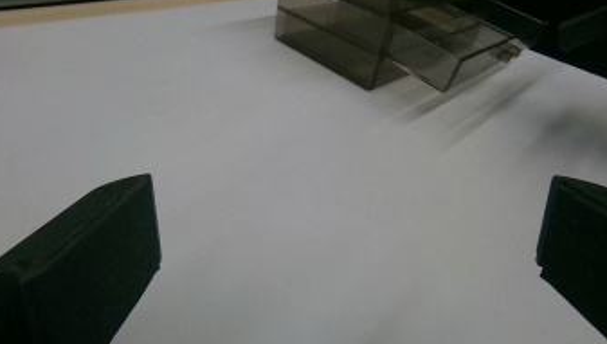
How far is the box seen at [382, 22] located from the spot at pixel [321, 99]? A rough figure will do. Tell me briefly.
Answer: Close to 0.08 m.
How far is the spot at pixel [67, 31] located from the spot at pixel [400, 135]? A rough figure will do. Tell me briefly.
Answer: Close to 0.32 m.
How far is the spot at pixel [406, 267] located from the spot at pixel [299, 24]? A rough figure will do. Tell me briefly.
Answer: Close to 0.27 m.
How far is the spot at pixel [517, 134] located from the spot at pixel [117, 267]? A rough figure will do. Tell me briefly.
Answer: Close to 0.36 m.
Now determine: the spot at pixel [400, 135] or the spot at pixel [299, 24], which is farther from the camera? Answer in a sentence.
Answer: The spot at pixel [299, 24], it's more distant.
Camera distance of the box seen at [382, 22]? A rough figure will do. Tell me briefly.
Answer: Roughly 0.32 m from the viewpoint.
